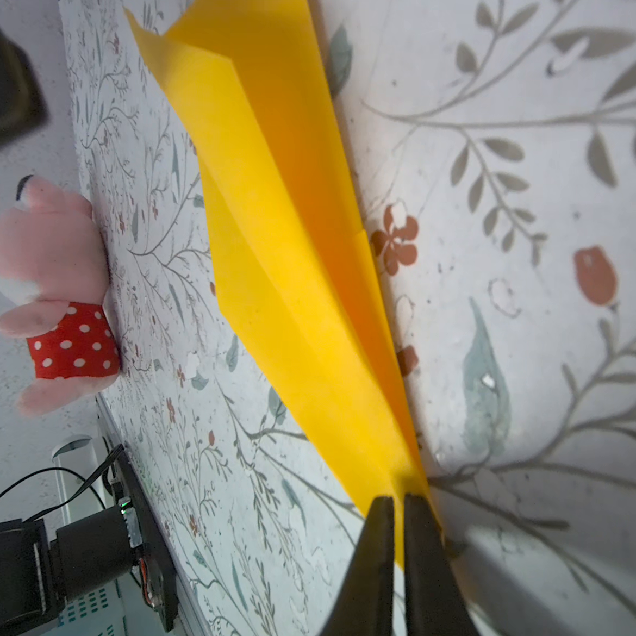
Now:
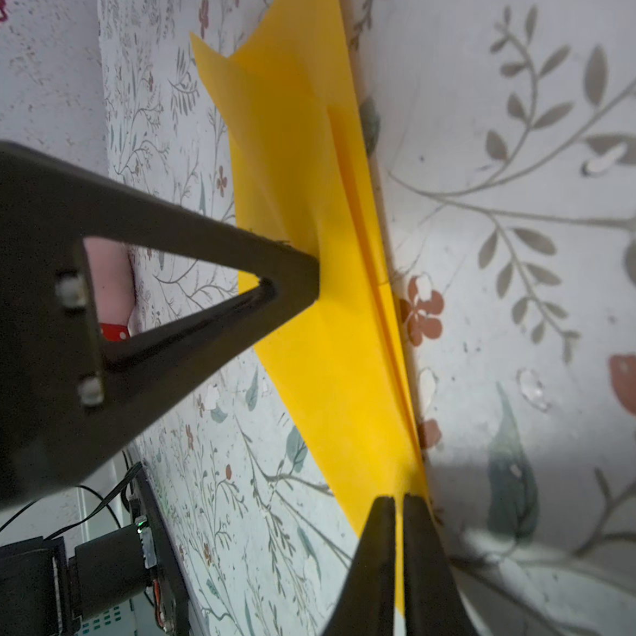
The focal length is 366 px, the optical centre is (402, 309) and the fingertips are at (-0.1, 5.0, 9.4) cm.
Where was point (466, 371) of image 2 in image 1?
[440, 291]
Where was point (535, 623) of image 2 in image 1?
[509, 524]
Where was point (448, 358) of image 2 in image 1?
[424, 282]
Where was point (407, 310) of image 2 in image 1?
[383, 240]
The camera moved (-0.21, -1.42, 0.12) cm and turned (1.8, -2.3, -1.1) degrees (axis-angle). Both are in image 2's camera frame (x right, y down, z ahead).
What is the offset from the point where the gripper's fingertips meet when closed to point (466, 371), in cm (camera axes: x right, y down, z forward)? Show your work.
Match in image 1: (440, 291)
Lens distortion: small, but non-square pixels can throw off triangulation
Depth ≈ 8.3 cm
Right of the camera = (x - centre x) × depth / focal length = (466 - 402) × 8.3 / 366 = 1.5 cm
Down from the camera = (y - centre y) × depth / focal length = (371 - 309) × 8.3 / 366 = 1.4 cm
From the fingertips = (right, down, depth) - fingertips = (1.5, 1.4, 8.3) - (-0.1, 5.0, 9.4) = (1.6, -3.6, -1.1) cm
Is that point where the fingertips would close? no
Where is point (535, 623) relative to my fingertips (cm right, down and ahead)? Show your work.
Match in image 1: (509, 524)
Lens distortion: small
With the camera's turn undone = (509, 524) rotated by (-1.8, 2.3, 1.1) degrees = (523, 545)
Disparity in y = 545 - 623 = -78 px
Pixels from centre = 545 - 309 = 236 px
Depth = (focal length × move down - pixels from centre × move ahead) / disparity = (366 × (-1.42) - 236 × 0.12) / (-78) = (-519.72 - 28.32) / (-78) = -548.04 / (-78) = 7.0 cm
Right of the camera ≈ 2.6 cm
Down from the camera ≈ 5.7 cm
From the fingertips = (right, down, depth) - fingertips = (2.6, 5.7, 7.0) - (-0.1, 5.0, 9.4) = (2.7, 0.7, -2.4) cm
Is that point where the fingertips would close? maybe
